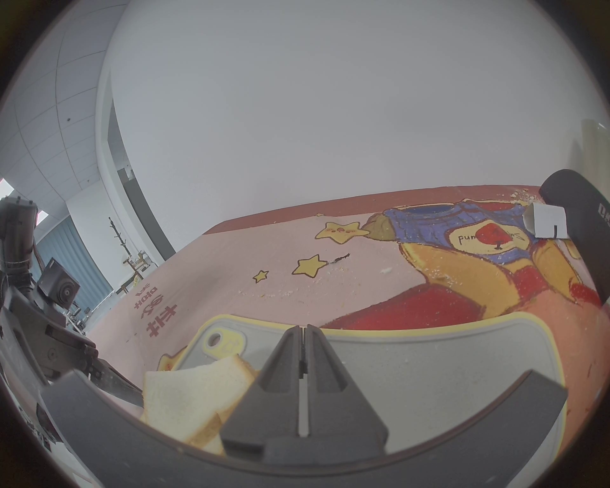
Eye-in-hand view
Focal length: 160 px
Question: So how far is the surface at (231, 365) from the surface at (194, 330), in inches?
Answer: 4.1 in

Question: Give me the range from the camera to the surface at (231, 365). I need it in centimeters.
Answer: 6.6 cm

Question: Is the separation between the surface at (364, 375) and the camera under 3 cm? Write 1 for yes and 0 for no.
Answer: 0

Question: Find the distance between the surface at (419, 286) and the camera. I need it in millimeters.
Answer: 104 mm

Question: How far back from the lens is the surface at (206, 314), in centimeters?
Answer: 15.1 cm

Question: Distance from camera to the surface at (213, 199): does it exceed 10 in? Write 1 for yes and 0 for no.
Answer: 1

